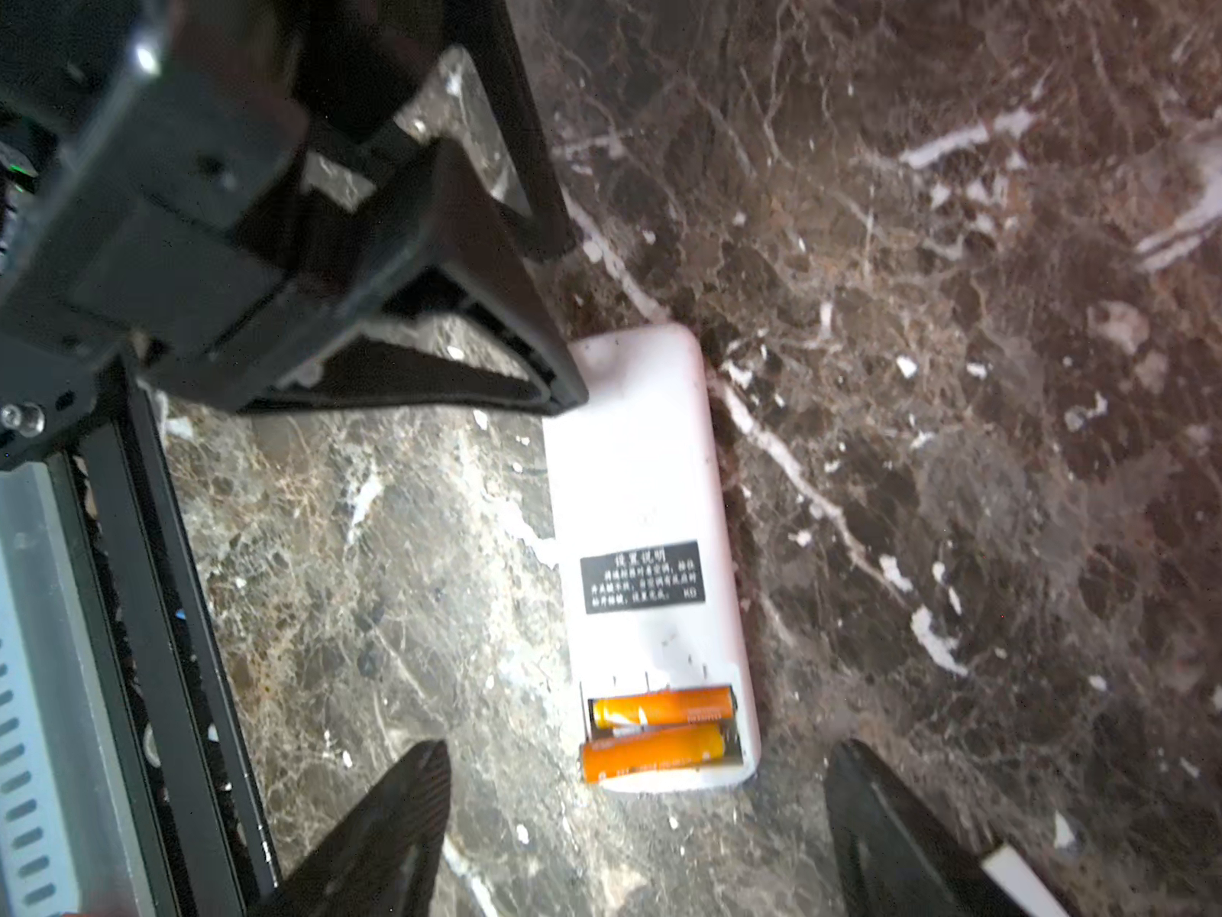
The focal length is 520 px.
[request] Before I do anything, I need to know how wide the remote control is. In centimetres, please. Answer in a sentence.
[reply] The span of the remote control from edge to edge is 5.3 centimetres.
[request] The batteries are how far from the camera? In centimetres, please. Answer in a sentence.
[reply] The z-distance from the camera to the batteries is 15.3 centimetres.
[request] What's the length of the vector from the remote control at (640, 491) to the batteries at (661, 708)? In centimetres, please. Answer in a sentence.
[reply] Going straight from the remote control to the batteries covers 6.0 centimetres.
